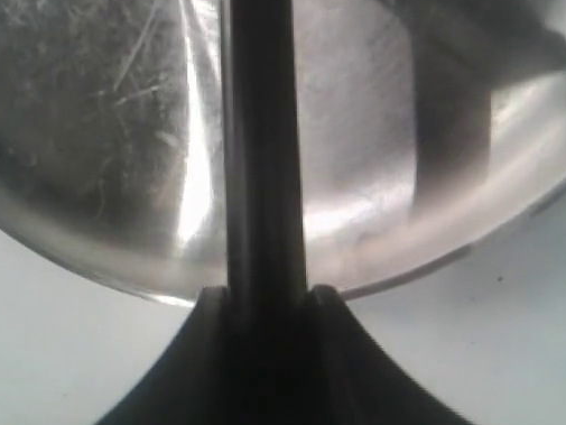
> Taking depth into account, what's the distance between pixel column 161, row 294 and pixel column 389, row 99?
95 millimetres.
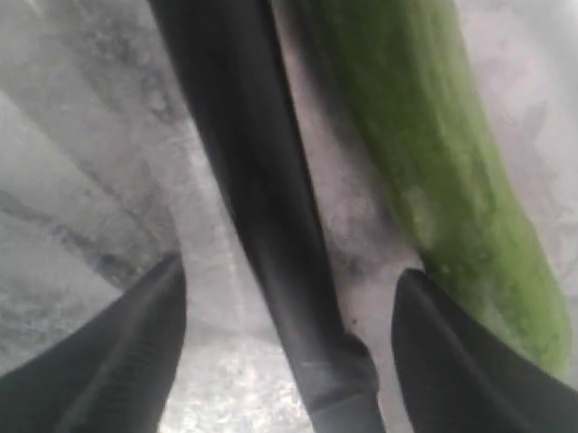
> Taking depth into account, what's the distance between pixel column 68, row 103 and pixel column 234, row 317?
69 millimetres.
